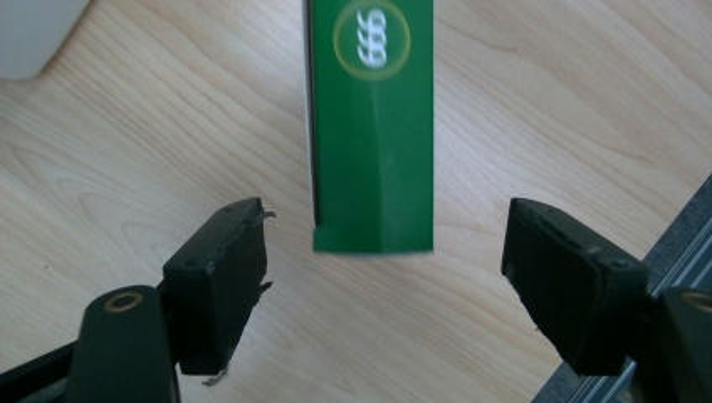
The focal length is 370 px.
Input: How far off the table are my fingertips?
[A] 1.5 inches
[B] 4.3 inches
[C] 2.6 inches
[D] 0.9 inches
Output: B
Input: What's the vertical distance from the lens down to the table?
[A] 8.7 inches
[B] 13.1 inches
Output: A
